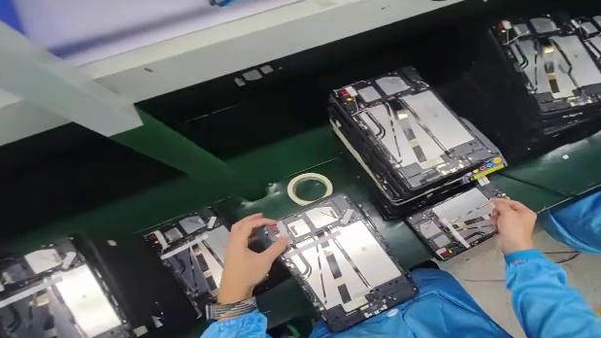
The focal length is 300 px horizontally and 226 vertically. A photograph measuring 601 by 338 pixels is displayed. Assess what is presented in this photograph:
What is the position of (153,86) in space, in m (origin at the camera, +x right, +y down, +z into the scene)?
(-0.147, -0.110, 0.389)

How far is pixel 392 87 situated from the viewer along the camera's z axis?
489mm

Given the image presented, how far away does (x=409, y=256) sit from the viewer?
64.0 cm

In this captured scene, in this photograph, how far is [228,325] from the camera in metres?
0.39

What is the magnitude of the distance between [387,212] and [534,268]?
1.035ft

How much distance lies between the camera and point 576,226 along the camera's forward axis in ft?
2.45

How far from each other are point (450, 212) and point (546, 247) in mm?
983

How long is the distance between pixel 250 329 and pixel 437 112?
488mm

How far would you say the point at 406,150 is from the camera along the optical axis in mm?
437

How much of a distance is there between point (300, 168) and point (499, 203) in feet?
1.51

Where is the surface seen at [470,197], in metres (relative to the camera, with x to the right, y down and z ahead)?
(0.386, 0.081, 0.628)

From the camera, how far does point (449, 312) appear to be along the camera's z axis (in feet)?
1.26

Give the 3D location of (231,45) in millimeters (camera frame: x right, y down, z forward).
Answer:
(-65, -166, 370)

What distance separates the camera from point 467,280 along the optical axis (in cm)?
118.2

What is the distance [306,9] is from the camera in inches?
14.21

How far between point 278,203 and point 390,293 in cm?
39.3

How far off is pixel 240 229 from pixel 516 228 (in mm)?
441

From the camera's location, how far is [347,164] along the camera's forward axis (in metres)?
0.72
